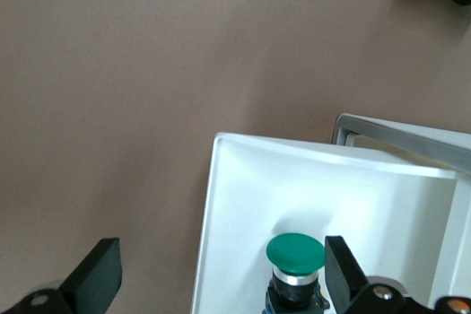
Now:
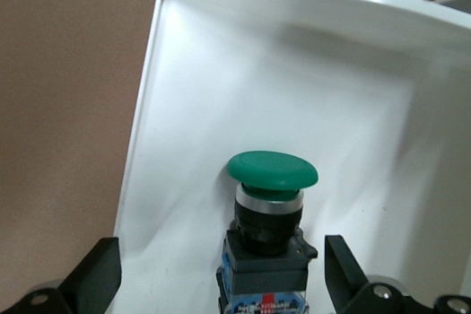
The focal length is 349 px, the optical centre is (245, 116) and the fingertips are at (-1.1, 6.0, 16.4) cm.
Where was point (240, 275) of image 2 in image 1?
out of view
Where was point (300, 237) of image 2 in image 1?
[318, 292]
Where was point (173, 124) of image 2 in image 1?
[228, 220]
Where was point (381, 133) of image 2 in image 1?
[375, 211]
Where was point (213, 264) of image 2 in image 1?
[259, 307]
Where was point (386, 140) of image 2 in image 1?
[378, 216]
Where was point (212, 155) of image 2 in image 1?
[256, 238]
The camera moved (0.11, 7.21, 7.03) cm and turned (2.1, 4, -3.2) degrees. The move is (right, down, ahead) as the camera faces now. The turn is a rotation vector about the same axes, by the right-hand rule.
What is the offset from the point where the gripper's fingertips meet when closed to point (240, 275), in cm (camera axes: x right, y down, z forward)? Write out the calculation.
In image 1: out of view, so can't triangulate
Depth ≈ 14.1 cm
Right of the camera = (x - centre x) · depth / focal length = (240 - 245) · 14.1 / 349 = -0.2 cm
Down from the camera = (y - centre y) · depth / focal length = (275 - 116) · 14.1 / 349 = 6.4 cm
From the fingertips = (right, down, depth) - fingertips = (-0.2, 6.4, 14.1) - (-1.1, 6.0, 16.4) = (0.9, 0.4, -2.3) cm
If I closed now, would that point be between the fingertips? yes
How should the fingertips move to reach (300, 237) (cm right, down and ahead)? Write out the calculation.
In image 1: (318, 292)
Lens distortion: small
With the camera's turn undone = (318, 292) rotated by (-2.1, -4, 3.2) degrees = (284, 309)
Parallax in y = 309 - 237 = 72 px
Pixels from centre = 309 - 116 = 193 px
Depth = (focal length · move down - pixels from centre · move ahead) / parallax = (349 · 7.21 - 193 · 7.03) / 72 = (2516.29 - 1356.79) / 72 = 1159.5 / 72 = 16.1 cm
Right of the camera = (x - centre x) · depth / focal length = (300 - 245) · 16.1 / 349 = 2.5 cm
Down from the camera = (y - centre y) · depth / focal length = (237 - 116) · 16.1 / 349 = 5.6 cm
From the fingertips = (right, down, depth) - fingertips = (2.5, 5.6, 16.1) - (-1.1, 6.0, 16.4) = (3.6, -0.4, -0.3) cm
If I closed now, would that point be between the fingertips? maybe
